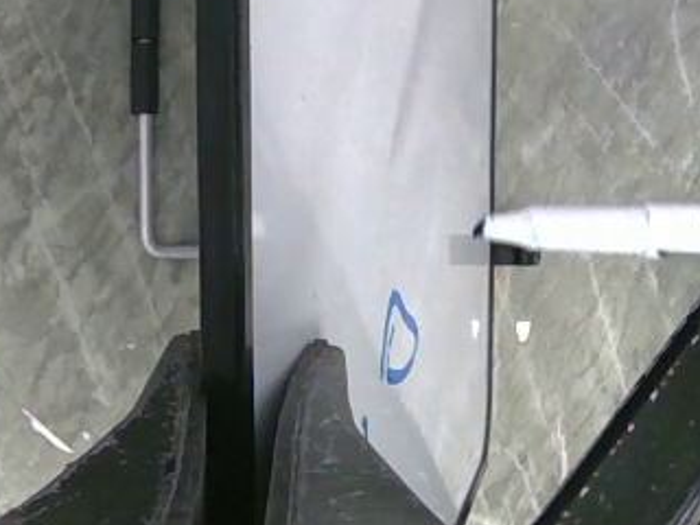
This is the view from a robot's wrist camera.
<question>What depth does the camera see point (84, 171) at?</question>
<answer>Roughly 0.335 metres from the viewpoint.</answer>
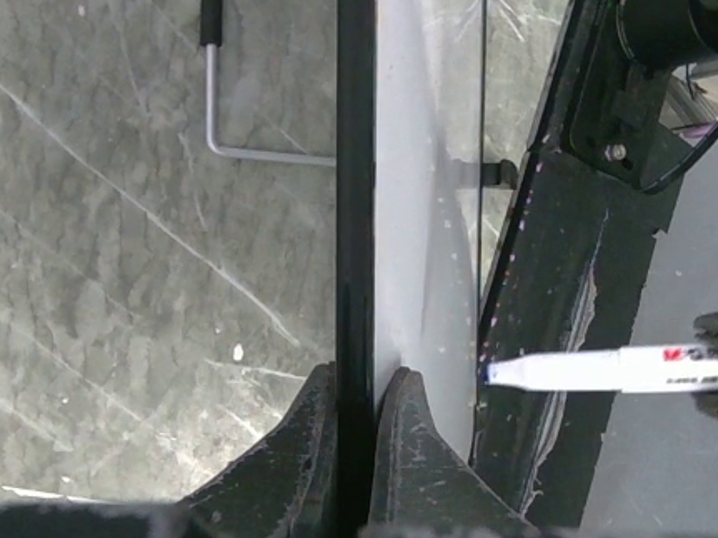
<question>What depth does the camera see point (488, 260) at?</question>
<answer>Roughly 0.427 metres from the viewpoint.</answer>
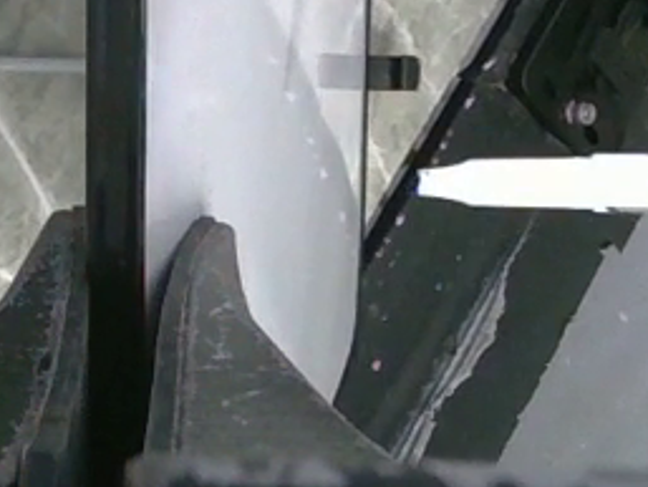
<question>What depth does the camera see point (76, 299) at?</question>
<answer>Roughly 0.109 metres from the viewpoint.</answer>
